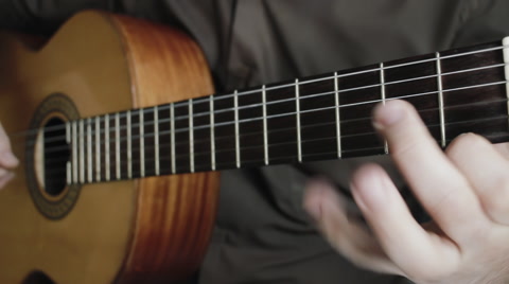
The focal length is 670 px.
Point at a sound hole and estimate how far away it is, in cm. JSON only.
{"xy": [55, 156], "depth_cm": 72.2}
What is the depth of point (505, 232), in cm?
39.6
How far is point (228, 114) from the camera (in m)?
0.534
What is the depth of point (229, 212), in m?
0.664
